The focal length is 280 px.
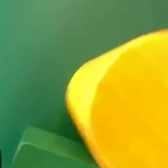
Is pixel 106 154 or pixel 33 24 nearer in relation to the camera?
pixel 106 154

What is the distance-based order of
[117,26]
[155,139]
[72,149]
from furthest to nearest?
1. [117,26]
2. [72,149]
3. [155,139]

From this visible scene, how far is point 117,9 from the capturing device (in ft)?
0.37

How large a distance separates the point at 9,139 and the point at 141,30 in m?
0.07

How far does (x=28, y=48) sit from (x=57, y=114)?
0.03m

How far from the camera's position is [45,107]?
4.31 inches

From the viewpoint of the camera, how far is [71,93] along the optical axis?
0.10 metres

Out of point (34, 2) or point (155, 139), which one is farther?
point (34, 2)

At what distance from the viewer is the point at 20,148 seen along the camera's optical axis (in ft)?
0.26

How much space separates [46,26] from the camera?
0.356ft

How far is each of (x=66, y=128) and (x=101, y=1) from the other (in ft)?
0.16

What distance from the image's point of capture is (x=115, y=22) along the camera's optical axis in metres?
0.11

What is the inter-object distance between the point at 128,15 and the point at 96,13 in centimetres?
1.2

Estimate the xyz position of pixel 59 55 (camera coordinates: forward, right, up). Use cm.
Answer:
(11.0, -1.0, 1.1)

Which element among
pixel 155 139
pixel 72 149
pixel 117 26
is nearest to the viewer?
pixel 155 139

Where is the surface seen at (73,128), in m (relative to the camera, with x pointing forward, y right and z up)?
(0.111, -0.004, -0.018)

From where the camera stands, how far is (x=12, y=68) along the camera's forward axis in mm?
107

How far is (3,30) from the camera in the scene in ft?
0.35

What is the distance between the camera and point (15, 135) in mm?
108

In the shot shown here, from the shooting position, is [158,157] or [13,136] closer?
[158,157]

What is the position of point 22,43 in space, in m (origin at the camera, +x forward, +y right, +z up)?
(0.108, -0.024, 0.016)

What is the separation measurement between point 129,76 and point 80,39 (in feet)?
0.20
